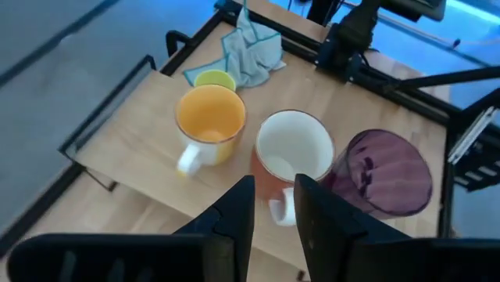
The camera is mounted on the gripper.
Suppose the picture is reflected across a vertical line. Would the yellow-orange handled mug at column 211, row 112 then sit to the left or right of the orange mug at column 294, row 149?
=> right
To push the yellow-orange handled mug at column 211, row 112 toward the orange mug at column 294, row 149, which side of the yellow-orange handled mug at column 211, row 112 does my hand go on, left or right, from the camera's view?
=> left
